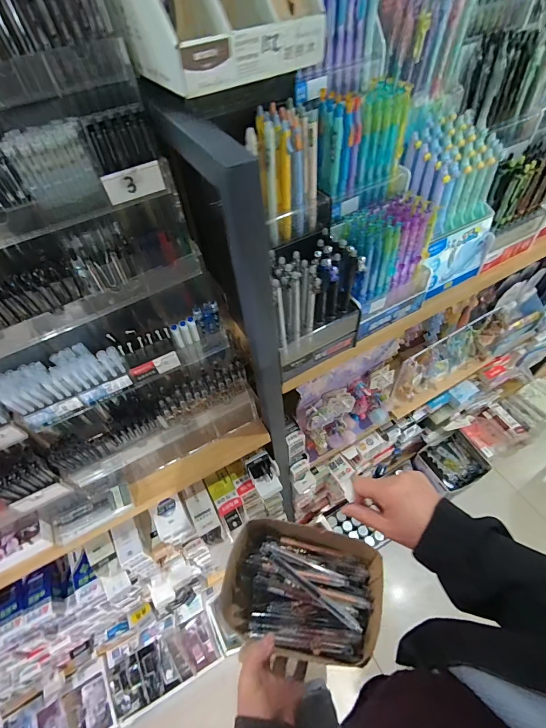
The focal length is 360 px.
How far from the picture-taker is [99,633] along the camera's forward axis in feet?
3.246

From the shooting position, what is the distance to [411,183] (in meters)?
0.526

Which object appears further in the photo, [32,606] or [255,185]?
[32,606]

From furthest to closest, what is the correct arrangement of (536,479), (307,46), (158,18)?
(536,479)
(307,46)
(158,18)

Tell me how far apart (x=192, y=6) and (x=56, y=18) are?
0.401 feet

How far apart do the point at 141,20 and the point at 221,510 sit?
677mm

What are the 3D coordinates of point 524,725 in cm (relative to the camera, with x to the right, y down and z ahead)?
(14.2, 20.5, 20.3)

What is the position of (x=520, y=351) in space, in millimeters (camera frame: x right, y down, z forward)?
(796, -41, 1152)

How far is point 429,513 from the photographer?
37.1cm

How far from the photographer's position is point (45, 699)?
1.028m

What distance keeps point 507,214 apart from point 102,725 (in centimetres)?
160.2

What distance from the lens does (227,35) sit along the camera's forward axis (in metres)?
0.304

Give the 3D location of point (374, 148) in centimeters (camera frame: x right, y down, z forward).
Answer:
(13.1, -27.7, 46.0)

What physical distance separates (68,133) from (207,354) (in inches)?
11.99

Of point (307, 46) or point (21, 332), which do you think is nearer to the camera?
point (307, 46)

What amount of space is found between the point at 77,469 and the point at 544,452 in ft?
5.627

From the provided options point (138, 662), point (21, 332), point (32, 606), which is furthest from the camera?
point (138, 662)

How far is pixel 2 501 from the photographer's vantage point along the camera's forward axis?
0.473 m

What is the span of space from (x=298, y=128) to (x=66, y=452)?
0.493m

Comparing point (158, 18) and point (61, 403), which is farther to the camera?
point (61, 403)

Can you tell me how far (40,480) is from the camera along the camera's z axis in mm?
480

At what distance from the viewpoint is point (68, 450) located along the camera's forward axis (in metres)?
0.484

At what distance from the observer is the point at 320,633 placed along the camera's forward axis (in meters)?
0.431
